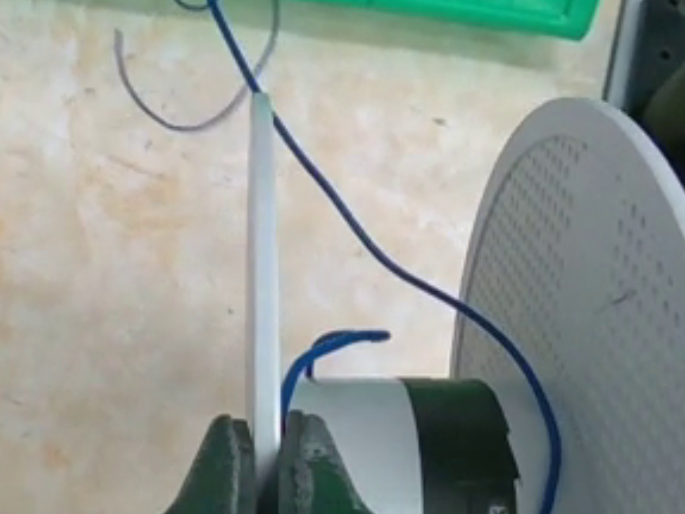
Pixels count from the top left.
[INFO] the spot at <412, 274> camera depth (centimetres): 52
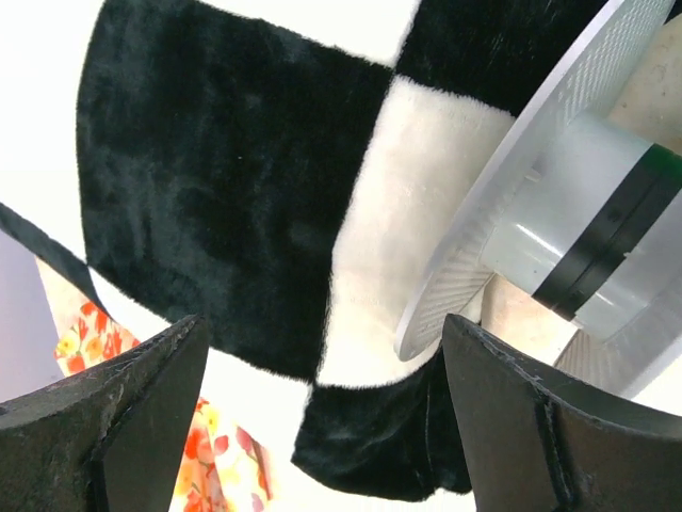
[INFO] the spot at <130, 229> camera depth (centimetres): 24
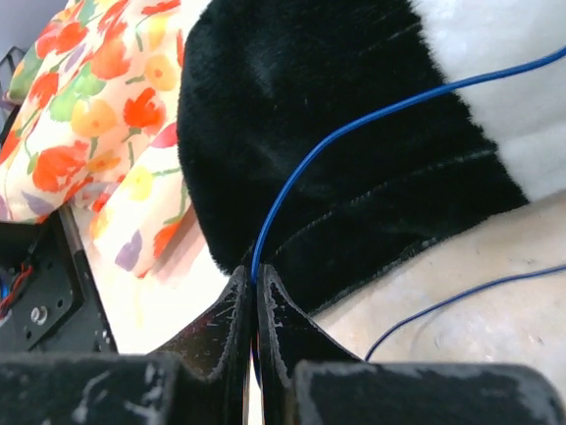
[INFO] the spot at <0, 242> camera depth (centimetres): 33
